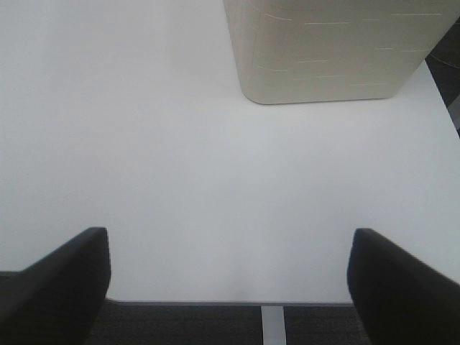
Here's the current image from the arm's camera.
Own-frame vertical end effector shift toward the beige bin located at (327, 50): up
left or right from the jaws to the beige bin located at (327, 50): right
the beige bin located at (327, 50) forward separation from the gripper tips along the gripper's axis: 27.9cm
